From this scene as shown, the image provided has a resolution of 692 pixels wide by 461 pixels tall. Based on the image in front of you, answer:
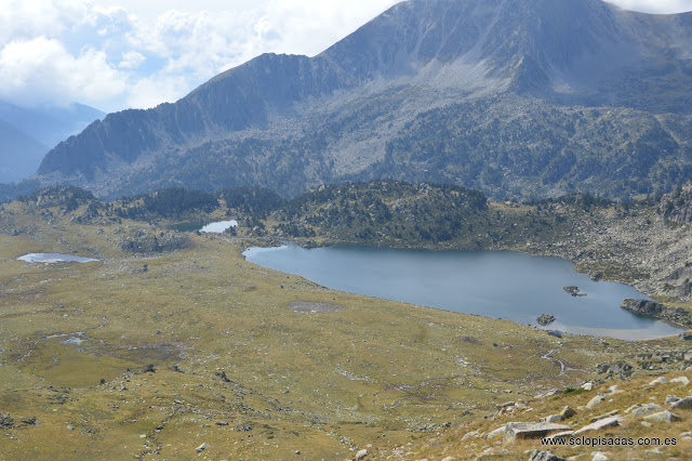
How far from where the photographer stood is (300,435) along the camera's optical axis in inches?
1914

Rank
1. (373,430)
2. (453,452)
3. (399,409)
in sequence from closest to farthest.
(453,452), (373,430), (399,409)

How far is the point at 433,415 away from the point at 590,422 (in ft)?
137

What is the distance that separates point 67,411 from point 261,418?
69.8ft

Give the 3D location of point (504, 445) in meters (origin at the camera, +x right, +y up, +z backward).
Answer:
(9.03, -12.23, -26.06)

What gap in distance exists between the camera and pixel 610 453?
20156 millimetres

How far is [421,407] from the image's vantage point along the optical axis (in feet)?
227

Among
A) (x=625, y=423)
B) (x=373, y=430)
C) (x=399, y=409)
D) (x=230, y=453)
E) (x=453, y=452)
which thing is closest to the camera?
(x=625, y=423)

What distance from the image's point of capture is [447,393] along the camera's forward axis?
76.6 metres

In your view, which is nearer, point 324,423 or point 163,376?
point 324,423

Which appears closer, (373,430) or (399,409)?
(373,430)

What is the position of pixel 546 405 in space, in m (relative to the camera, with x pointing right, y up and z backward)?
(15.20, -13.23, -34.66)

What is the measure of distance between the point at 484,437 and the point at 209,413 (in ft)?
118

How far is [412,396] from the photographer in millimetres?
75188

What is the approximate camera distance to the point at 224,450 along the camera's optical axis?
4300cm

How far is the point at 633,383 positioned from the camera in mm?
32594

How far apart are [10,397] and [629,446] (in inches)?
2321

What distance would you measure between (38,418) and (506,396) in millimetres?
64874

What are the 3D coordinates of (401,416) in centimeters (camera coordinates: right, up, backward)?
(797, -2656, -6550)

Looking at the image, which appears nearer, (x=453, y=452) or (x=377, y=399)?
(x=453, y=452)

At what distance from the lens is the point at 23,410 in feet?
159

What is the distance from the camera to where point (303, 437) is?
157 feet

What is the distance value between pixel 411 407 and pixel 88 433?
43.2m
